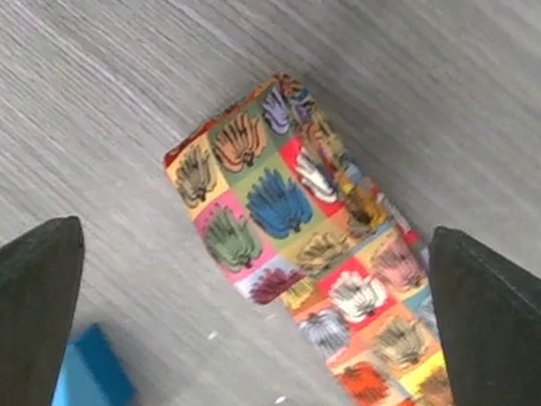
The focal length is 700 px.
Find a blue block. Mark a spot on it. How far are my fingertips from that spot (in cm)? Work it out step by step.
Where the fingertips would meet: pixel (250, 240), depth ≈ 14.9 cm
Blue block: pixel (92, 343), depth ≈ 26.0 cm
Forward = object depth − fingertip depth = 26.0 − 14.9 = 11.1 cm
Right of the fingertips ≈ -6.1 cm
Down from the fingertips ≈ 5.1 cm
Total distance = √(forward² + right² + down²) = √(11.1² + (-6.1)² + 5.1²) = 13.7 cm
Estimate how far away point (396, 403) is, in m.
0.247
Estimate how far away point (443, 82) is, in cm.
23.1
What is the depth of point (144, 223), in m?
0.258
